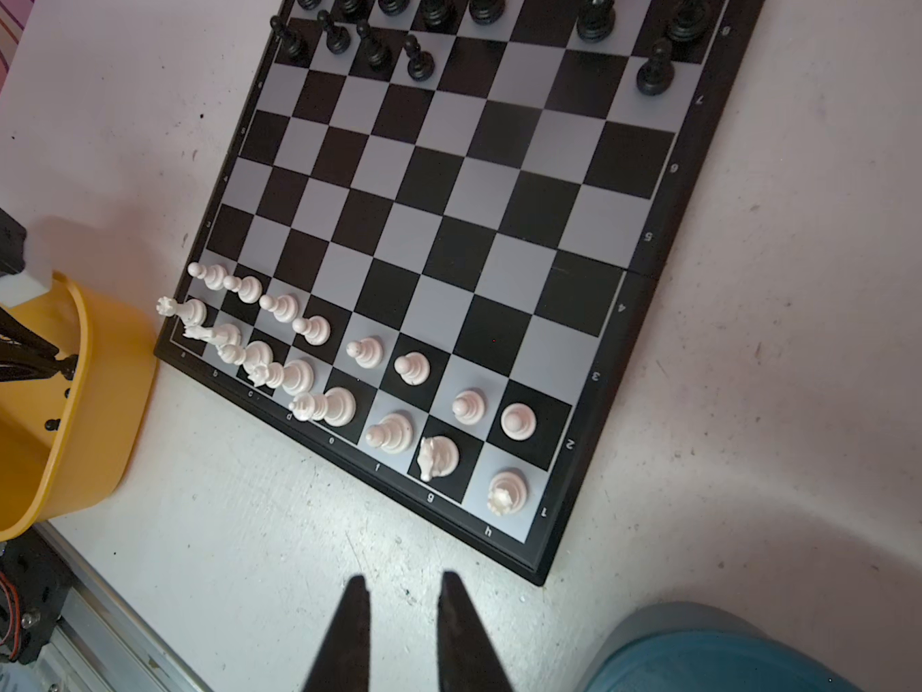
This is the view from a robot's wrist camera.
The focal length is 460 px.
Relative to the gripper, the board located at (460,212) is on the right.
Laterally, the black pawn located at (419,58) lies away from the gripper tips by 0.6 inches to the right.
From the hand's current position, the shallow yellow plastic tray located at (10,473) is to the left.
Depth-wise, along the approach, the shallow yellow plastic tray lies in front of the fingers by 8.5 inches.
To point straight at the black pawn located at (419,58), the robot's hand shifts in its camera picture up.
Measured in the wrist cam image, the board's vertical distance from the end effector's aim line is 1.3 inches up.
Counting only the direction the gripper points, the board is ahead of the jaw tips by 7.4 inches.
